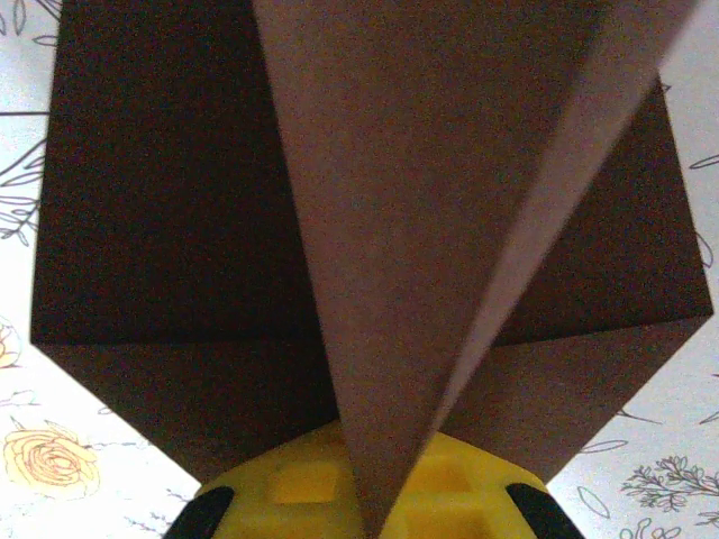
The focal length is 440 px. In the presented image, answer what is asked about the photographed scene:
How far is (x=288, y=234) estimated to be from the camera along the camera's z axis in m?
0.076

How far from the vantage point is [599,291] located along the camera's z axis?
0.077 metres

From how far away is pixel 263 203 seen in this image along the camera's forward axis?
76mm

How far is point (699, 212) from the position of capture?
0.258 feet

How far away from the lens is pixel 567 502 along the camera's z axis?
4.31 inches

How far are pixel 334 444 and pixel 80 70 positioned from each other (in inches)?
2.99

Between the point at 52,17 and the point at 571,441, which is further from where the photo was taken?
the point at 571,441

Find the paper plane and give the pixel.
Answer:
(371,225)

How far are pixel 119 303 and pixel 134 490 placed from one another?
0.077m

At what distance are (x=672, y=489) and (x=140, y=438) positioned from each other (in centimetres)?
13.2

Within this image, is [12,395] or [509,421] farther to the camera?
[12,395]

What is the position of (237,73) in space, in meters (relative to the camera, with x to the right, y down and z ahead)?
(-0.021, -0.033, 0.074)

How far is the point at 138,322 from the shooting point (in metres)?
0.070

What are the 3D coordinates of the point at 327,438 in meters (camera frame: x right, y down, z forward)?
(-0.006, 0.030, 0.078)

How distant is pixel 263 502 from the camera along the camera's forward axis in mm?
60

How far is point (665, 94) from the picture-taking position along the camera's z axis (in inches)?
2.81

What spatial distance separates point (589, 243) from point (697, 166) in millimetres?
23
